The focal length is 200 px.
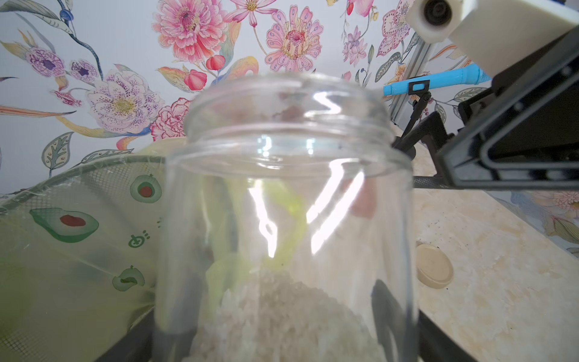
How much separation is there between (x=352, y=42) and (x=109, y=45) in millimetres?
529

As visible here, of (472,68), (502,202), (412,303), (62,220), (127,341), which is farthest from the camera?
(502,202)

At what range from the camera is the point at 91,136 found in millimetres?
391

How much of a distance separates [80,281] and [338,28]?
2.119ft

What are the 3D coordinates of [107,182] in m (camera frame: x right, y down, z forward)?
(-0.210, 0.007, 0.237)

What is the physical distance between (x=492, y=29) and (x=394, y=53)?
64.2 centimetres

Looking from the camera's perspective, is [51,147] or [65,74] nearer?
[65,74]

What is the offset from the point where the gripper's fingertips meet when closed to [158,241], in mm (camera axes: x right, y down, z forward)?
(-185, 37, 196)

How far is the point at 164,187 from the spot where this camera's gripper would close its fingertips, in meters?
0.229

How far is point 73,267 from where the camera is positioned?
9.28 inches

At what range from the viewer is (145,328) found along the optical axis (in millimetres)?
64

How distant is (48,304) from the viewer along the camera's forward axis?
8.46 inches

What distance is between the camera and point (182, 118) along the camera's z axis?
453 mm

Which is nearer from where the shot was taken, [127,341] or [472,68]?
[127,341]

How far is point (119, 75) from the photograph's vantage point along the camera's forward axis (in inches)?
13.93

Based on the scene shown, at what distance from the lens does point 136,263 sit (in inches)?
11.43

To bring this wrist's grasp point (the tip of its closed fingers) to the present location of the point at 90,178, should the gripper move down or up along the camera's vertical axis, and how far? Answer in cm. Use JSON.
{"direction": "up", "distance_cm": 4.8}

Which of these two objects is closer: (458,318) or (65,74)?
(65,74)

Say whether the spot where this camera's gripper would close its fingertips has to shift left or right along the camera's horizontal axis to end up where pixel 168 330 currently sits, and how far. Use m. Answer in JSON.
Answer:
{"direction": "left", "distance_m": 0.043}

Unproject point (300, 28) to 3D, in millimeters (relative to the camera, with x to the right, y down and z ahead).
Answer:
(30, -309, 453)

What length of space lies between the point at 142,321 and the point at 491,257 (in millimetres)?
666

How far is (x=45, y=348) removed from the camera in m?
0.205

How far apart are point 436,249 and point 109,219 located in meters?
0.600

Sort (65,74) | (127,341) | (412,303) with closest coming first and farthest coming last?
(127,341) → (412,303) → (65,74)

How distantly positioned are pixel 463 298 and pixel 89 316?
0.625 meters

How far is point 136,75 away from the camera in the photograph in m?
0.365

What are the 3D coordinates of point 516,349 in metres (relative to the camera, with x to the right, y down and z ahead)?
(0.410, 0.288, 0.361)
